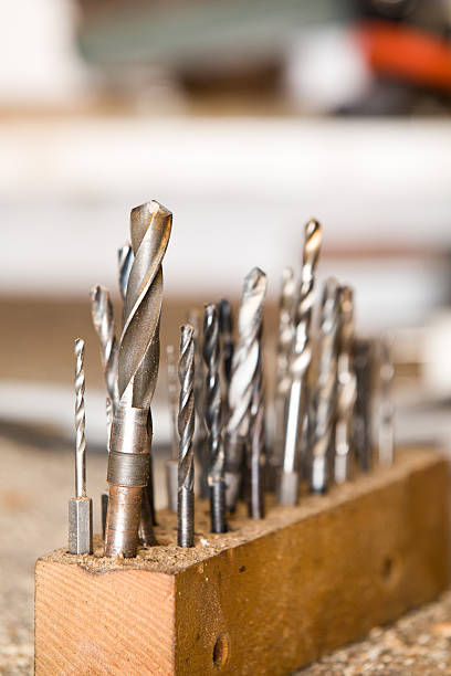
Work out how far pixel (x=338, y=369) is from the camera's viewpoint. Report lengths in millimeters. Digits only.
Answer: 489
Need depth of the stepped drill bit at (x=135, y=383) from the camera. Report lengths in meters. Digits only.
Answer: 0.384
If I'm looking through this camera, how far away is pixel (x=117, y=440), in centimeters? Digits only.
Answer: 38.6
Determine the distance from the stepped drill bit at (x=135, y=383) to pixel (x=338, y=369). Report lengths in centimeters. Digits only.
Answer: 12.4
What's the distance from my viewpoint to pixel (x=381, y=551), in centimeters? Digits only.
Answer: 48.5
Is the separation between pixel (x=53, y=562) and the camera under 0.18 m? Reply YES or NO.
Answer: NO
